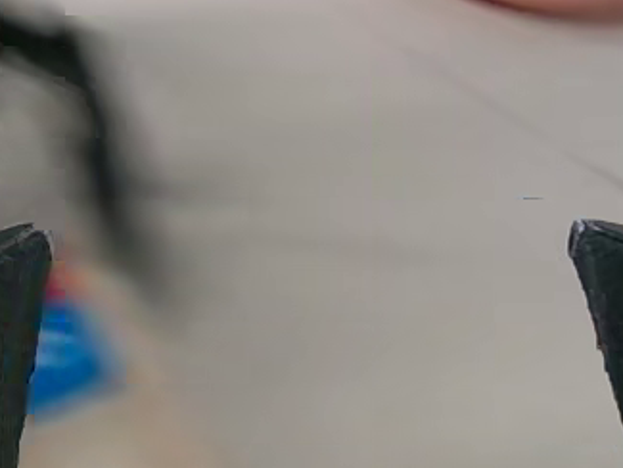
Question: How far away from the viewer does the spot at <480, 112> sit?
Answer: 34.4 cm

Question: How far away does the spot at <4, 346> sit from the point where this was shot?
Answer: 8.1 cm

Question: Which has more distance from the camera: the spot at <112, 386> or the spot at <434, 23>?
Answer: the spot at <434, 23>

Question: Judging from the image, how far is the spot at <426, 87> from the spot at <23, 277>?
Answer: 29.1 cm

